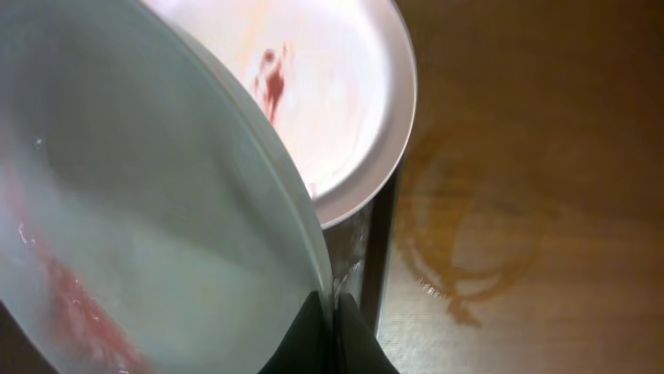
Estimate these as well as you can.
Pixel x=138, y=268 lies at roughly 14 centimetres from the camera.
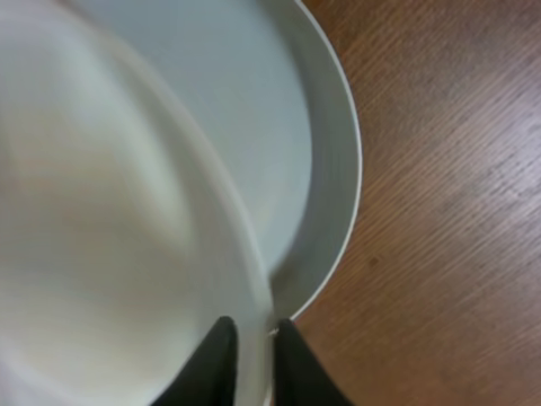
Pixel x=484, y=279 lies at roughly 18 centimetres from the camera.
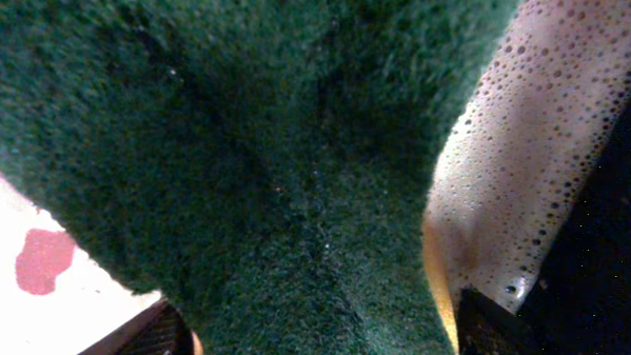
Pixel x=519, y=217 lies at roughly 8 centimetres from the camera.
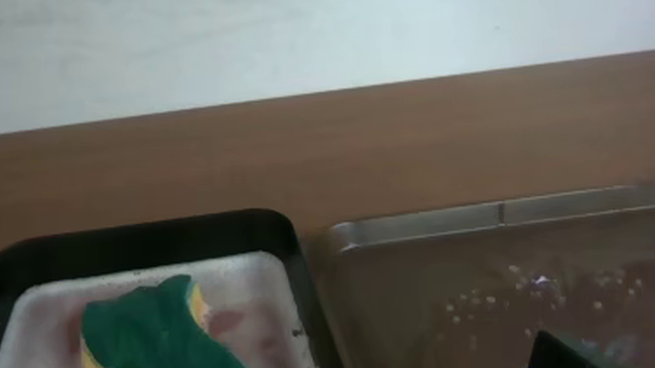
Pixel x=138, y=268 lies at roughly 36 centimetres from the camera.
